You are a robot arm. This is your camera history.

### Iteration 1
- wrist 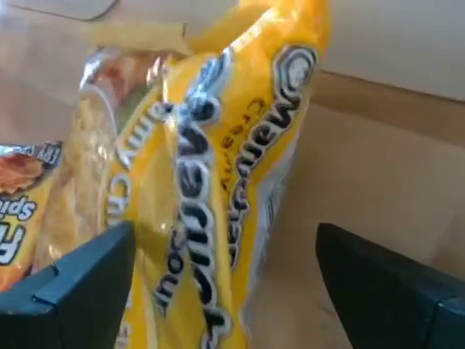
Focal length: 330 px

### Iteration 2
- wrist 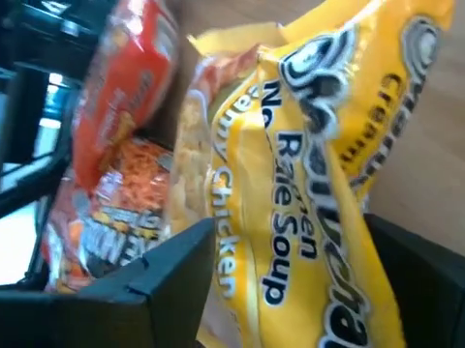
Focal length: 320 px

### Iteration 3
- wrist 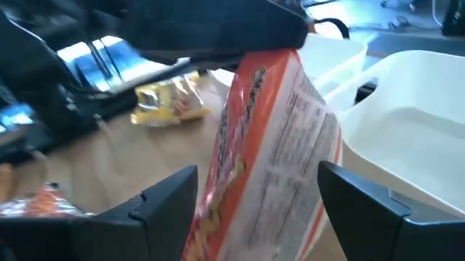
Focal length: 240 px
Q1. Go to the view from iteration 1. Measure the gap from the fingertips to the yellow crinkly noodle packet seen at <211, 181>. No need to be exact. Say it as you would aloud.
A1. three centimetres

